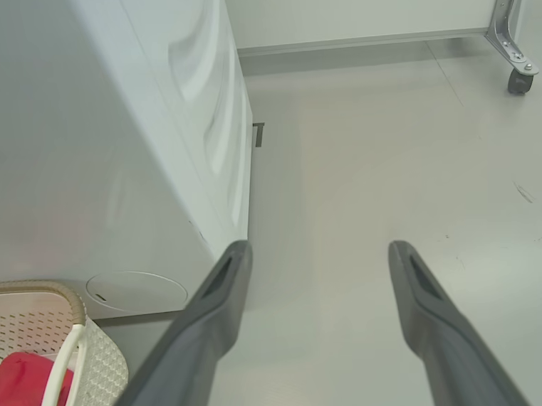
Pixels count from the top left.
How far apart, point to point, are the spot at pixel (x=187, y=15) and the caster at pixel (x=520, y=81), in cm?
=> ~64 centimetres
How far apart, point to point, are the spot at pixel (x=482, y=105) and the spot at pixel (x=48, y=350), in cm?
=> ~80 centimetres
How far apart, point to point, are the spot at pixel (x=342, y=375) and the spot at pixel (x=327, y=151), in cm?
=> ~38 centimetres
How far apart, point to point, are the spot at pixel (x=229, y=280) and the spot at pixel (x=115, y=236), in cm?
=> ~26 centimetres
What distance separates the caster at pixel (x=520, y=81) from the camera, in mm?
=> Its depth is about 640 millimetres.
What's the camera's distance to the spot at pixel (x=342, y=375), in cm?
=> Looks like 37 centimetres.
